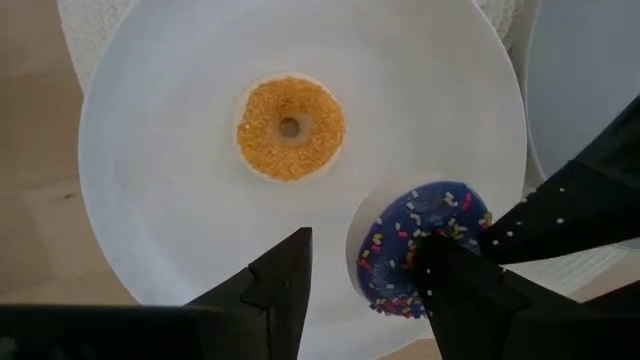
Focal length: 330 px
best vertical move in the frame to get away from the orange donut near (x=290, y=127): down
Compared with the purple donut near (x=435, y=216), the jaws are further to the left in the image.
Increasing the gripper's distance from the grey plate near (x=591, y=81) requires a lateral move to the left.
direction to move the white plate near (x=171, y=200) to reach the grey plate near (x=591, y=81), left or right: right
